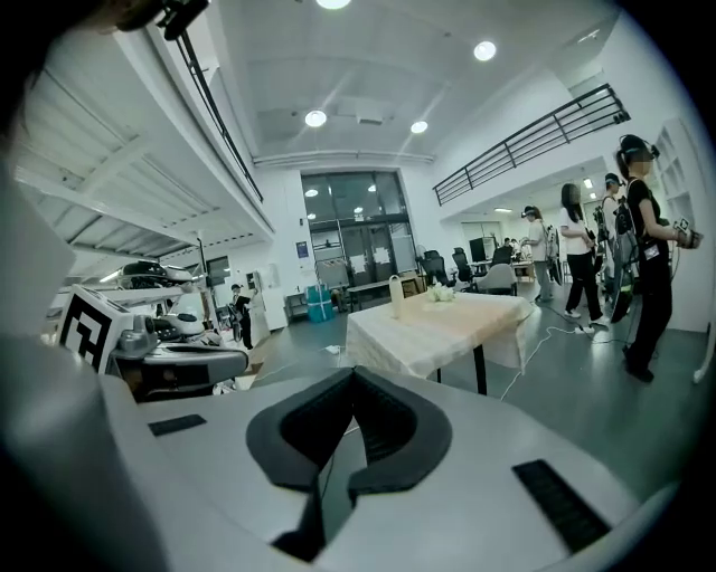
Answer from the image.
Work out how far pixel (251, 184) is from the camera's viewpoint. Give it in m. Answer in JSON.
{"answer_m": 3.343}

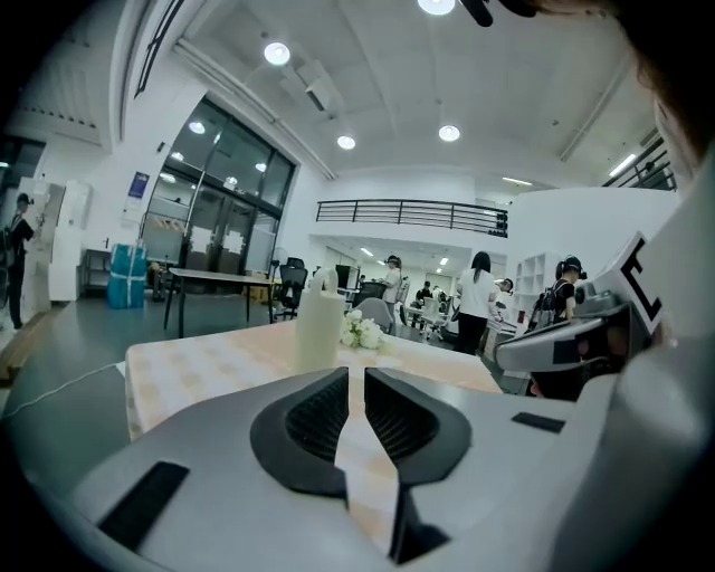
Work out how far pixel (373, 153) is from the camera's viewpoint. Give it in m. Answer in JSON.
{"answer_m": 4.525}

